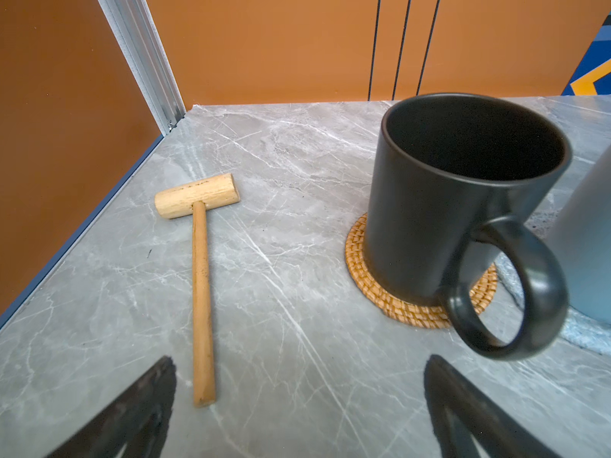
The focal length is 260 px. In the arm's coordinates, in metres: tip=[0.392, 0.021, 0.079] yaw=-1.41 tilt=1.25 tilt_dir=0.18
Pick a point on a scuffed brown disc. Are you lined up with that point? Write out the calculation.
Scuffed brown disc: pixel (425, 317)
Where the gripper would land if lowered straight down: (306, 416)
Gap right in the picture ≈ 0.079 m
Gap up in the picture ≈ 0.047 m
Picture right, in the arm's axes = (cos(yaw), sin(yaw)) = (cos(-1.41), sin(-1.41)) = (0.160, -0.987)
Picture up, in the arm's axes = (-sin(yaw), cos(yaw)) = (0.987, 0.160)
Move = gap right × picture right + gap up × picture up = 0.079 × (0.160, -0.987) + 0.047 × (0.987, 0.160) = (0.059, -0.070) m
Goal = tip + move = (0.392, 0.021) + (0.059, -0.070) = (0.451, -0.049) m
Distance to move = √(0.059² + (-0.070)²) = 0.092 m
Lined up (within 0.02 m)? 0.092 ≥ 0.02, so no
